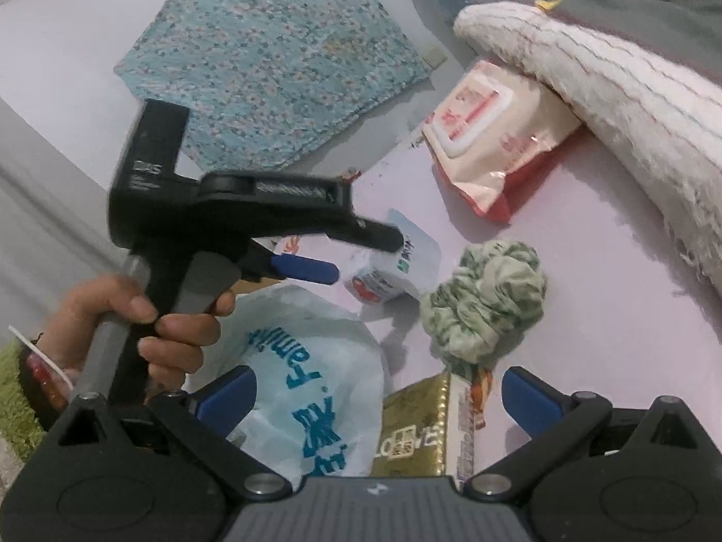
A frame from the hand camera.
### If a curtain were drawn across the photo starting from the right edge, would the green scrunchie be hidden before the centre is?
yes

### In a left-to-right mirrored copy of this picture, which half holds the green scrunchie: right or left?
left

